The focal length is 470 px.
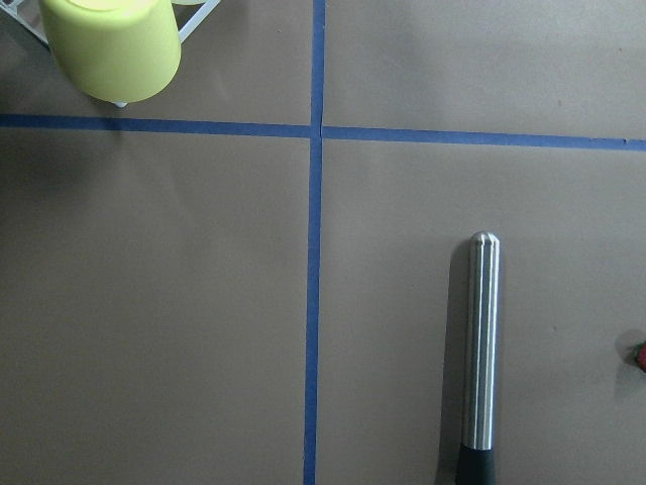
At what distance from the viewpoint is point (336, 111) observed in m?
0.378

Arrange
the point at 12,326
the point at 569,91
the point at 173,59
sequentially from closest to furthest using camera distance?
the point at 173,59
the point at 12,326
the point at 569,91

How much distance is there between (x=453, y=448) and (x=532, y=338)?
0.113m

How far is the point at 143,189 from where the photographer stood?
1.204 ft

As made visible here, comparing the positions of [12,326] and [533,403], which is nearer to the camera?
[12,326]

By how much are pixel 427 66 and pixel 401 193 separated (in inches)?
4.18

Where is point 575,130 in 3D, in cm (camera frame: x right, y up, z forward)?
(21.3, 9.7, 39.6)

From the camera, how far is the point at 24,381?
0.362 metres

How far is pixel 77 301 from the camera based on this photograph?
1.194 feet

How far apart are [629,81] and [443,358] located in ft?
0.932

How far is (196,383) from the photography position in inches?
14.69

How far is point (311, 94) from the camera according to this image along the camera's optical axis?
1.235 ft

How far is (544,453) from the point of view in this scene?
0.400 metres

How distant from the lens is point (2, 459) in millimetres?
361

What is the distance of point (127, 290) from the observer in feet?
1.205

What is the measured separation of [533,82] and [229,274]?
0.974 ft

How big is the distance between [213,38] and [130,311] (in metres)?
0.224

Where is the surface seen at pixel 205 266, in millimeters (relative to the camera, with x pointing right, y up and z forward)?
(-94, -17, 372)

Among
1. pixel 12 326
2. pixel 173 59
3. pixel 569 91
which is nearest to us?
pixel 173 59

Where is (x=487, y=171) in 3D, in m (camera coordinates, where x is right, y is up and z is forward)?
(0.136, 0.061, 0.390)

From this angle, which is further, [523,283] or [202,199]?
[523,283]

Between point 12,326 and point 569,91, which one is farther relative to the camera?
point 569,91

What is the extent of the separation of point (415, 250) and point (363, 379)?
114mm
